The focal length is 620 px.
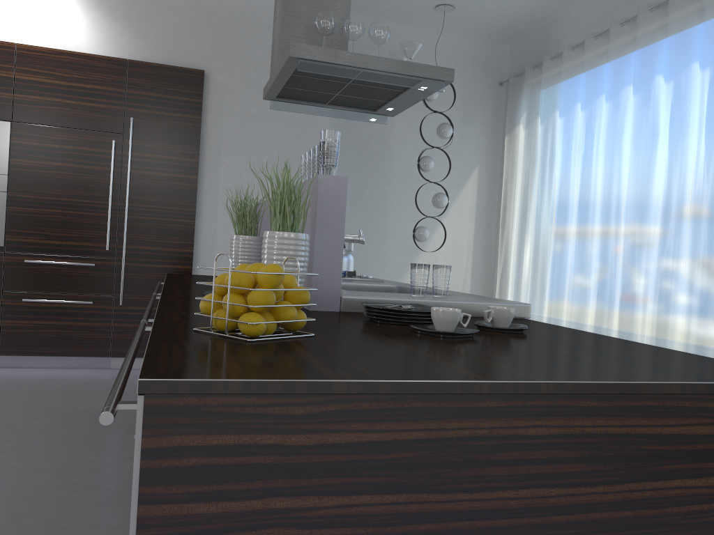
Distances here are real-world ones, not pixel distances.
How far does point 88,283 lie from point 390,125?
3.41 m

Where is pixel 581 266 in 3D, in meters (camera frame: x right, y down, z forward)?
(1.94, -0.01, 5.35)

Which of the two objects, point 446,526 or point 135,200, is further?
point 135,200

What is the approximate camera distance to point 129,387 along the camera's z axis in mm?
4417

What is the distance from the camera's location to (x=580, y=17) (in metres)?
5.69

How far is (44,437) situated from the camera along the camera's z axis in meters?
3.21

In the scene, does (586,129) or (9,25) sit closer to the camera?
(9,25)

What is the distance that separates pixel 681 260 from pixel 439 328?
11.4 feet

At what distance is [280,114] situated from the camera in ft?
17.6

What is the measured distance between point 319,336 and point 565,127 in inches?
194

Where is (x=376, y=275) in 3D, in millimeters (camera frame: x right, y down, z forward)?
(204, 85, 6570)

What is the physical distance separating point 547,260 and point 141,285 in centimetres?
368

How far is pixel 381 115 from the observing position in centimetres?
426

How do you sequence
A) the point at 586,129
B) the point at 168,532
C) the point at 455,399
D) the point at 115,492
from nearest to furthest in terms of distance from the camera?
1. the point at 168,532
2. the point at 455,399
3. the point at 115,492
4. the point at 586,129

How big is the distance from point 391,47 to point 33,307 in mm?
4269

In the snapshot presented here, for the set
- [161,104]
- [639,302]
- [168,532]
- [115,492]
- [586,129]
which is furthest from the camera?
[586,129]

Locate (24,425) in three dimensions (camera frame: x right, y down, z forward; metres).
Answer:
(-1.82, 0.86, 3.38)

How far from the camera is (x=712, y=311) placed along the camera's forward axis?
408 cm

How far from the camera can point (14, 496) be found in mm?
2457

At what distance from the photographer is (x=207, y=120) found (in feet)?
17.0

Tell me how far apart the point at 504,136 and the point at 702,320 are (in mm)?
3293

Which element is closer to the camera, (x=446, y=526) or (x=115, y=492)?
(x=446, y=526)

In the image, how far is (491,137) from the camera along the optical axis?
6.90m
